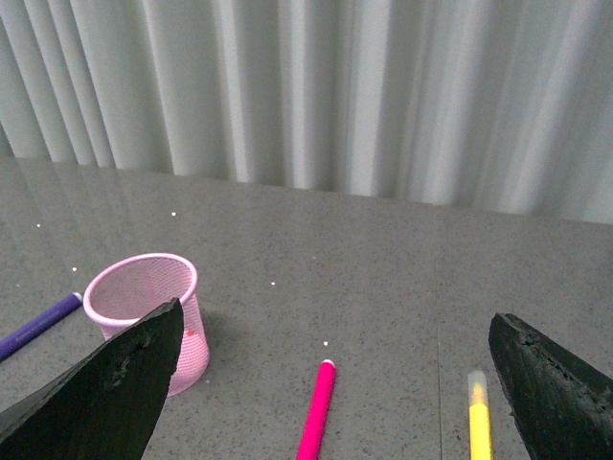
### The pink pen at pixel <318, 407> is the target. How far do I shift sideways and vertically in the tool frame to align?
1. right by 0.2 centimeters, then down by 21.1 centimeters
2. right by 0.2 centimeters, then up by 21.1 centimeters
1

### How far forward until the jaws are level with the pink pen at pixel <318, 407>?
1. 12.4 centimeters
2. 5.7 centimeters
1

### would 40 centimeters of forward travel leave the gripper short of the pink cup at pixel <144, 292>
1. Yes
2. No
2

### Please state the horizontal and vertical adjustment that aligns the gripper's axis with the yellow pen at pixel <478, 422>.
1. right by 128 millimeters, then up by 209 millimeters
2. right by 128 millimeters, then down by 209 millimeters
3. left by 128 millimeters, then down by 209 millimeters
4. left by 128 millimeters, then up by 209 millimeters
2

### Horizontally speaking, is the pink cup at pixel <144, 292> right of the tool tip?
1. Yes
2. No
2

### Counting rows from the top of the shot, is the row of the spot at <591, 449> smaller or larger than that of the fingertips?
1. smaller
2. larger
2

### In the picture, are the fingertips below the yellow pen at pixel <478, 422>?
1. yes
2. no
2

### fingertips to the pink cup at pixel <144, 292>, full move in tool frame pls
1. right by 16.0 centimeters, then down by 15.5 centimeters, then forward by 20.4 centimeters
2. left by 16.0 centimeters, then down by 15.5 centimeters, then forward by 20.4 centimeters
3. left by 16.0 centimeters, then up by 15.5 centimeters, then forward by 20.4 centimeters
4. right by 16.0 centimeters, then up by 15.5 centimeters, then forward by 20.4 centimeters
2

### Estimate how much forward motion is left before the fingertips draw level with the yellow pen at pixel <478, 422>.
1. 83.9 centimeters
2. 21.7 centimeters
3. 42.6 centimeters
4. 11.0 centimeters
4

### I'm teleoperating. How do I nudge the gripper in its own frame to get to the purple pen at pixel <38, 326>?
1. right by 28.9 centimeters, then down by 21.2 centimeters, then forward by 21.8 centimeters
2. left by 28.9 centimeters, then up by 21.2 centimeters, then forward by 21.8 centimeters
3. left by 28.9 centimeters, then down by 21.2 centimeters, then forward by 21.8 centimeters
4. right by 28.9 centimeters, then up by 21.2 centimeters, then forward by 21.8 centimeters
3

